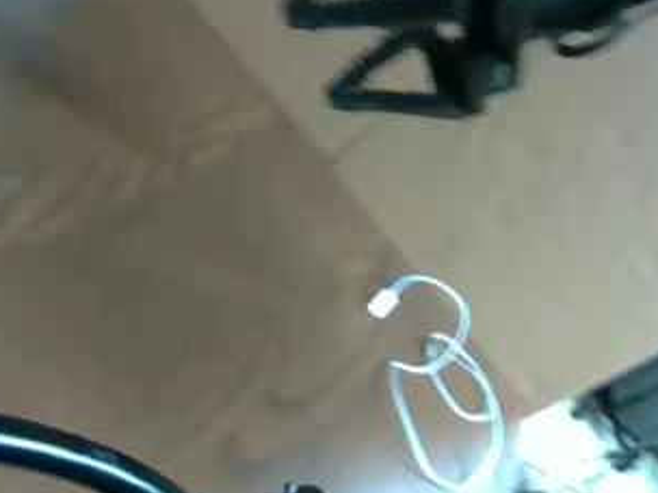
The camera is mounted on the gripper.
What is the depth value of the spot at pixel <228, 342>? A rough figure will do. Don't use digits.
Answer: five hundred twenty-seven millimetres
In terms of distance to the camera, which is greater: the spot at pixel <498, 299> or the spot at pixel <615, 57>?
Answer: the spot at pixel <498, 299>
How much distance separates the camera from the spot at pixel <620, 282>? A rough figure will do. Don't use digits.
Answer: eight hundred twenty-eight millimetres
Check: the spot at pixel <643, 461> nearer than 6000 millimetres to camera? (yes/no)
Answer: yes
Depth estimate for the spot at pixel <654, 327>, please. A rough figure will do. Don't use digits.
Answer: eight hundred thirty-four millimetres
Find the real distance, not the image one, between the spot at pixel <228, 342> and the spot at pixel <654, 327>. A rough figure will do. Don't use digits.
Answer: five hundred thirty-three millimetres
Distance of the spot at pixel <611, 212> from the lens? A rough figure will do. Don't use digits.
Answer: eight hundred nine millimetres
